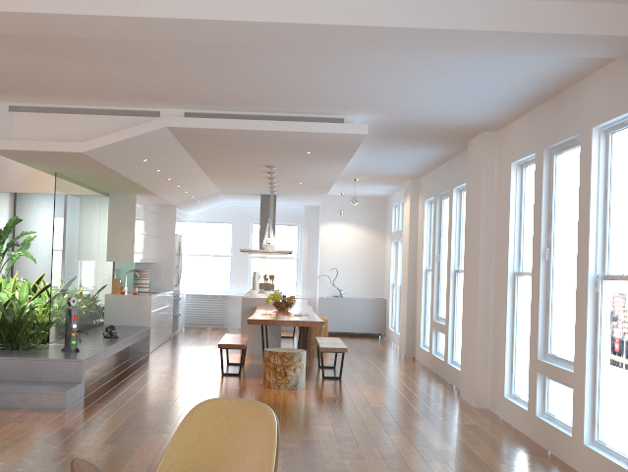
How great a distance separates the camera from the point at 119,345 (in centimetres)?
1003

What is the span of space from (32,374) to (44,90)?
270 cm

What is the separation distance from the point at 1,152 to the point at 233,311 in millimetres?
10006

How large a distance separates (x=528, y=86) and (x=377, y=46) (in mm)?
1792

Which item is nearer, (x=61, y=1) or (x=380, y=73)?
(x=61, y=1)

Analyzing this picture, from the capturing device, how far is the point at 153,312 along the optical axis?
12736mm

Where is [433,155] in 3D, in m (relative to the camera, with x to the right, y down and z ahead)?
(1.44, -0.97, 10.56)

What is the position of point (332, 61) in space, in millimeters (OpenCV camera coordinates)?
(124, -1168, 5852)

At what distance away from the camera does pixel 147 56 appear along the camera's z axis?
5.87m

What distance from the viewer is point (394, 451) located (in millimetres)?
6356

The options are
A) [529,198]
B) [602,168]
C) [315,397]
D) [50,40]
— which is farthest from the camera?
[315,397]

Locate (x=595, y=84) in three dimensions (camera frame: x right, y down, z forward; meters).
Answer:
(1.89, -1.02, 5.92)

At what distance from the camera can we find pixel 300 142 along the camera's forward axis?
8458 millimetres

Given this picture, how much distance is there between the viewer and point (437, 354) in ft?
37.9

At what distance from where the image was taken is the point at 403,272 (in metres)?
13.8

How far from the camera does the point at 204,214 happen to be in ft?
57.9

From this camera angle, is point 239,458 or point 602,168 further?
point 602,168

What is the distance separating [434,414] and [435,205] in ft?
14.1

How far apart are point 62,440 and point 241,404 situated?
2.99 meters

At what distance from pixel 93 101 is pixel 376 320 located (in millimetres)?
10024

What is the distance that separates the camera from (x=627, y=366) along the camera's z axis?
17.7 ft

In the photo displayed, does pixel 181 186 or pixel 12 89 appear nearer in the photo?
pixel 12 89

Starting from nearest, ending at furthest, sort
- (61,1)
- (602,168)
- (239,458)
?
(239,458)
(61,1)
(602,168)
